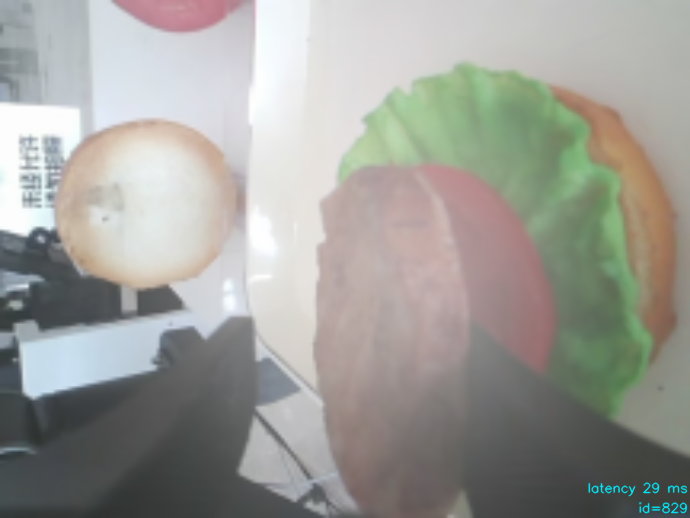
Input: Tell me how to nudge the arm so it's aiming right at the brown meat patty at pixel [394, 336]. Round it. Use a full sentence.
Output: Depth aside, aligning with the brown meat patty at pixel [394, 336] needs a move of 1 cm to the right and 1 cm up.
